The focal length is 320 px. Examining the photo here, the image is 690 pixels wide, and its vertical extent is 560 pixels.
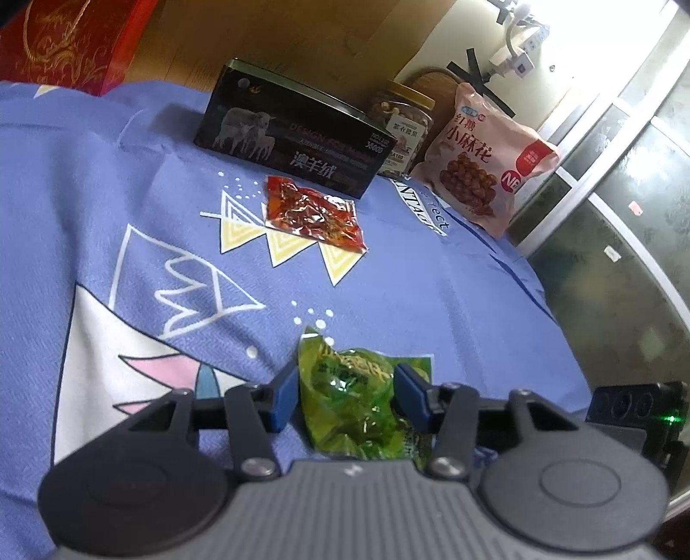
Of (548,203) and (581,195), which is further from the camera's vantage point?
(548,203)

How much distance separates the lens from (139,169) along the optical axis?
183 millimetres

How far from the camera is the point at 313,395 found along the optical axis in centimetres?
13.6

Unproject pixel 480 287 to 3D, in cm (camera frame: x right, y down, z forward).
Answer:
(15.8, -1.1, 37.7)

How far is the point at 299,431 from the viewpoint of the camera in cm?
13.5

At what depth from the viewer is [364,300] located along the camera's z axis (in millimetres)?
235

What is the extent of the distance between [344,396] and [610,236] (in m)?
0.67

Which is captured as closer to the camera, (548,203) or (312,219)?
(312,219)

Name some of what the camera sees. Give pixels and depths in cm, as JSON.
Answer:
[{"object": "red snack packet", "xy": [313, 213], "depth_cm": 26.4}, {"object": "green snack packet", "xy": [362, 401], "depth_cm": 14.1}, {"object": "nut jar", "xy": [403, 129], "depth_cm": 43.9}, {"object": "pink snack bag", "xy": [486, 160], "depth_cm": 49.7}, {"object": "blue patterned cloth", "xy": [452, 293], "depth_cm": 31.0}, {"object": "black box", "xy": [288, 133], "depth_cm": 27.8}]

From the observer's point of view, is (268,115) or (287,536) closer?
(287,536)

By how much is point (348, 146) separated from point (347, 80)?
24.1 centimetres

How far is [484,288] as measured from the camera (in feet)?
1.26

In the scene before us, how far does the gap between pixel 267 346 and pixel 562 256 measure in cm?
67.2

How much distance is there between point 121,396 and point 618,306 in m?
0.73

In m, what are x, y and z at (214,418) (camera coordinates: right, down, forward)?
(-0.042, 0.038, 0.087)

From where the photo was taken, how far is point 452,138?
514 mm

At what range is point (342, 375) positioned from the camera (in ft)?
0.48

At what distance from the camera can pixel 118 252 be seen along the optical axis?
136 millimetres
